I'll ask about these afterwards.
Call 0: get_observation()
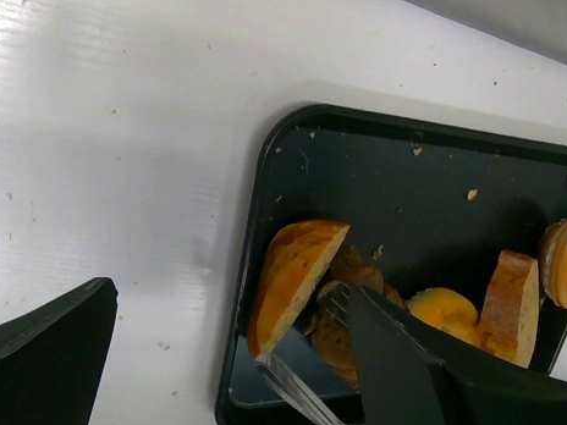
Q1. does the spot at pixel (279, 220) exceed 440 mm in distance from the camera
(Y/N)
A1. N.

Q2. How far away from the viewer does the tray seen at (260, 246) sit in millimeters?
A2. 312 mm.

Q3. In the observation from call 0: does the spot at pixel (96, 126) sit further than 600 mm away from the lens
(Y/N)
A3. N.

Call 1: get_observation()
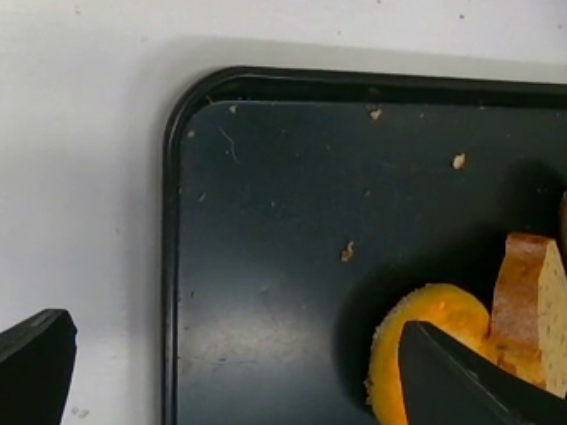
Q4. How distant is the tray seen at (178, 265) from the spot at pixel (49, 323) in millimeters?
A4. 186 mm.

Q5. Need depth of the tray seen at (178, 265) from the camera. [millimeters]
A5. 318 mm.

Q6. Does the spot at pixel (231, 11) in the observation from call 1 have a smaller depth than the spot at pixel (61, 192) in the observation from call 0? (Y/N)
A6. N.

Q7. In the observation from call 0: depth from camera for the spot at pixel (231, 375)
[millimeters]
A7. 333 mm.

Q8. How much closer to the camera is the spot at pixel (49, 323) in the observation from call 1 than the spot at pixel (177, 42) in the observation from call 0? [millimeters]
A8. 122 mm.

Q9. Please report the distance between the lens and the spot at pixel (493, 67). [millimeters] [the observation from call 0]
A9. 352 mm.

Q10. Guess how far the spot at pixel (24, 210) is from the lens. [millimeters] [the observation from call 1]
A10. 288 mm.

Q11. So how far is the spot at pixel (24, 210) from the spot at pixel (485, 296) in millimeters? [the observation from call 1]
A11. 293 mm.

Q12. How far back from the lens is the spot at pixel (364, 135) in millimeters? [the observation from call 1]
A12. 369 mm.

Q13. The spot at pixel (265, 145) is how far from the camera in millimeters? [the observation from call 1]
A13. 340 mm.

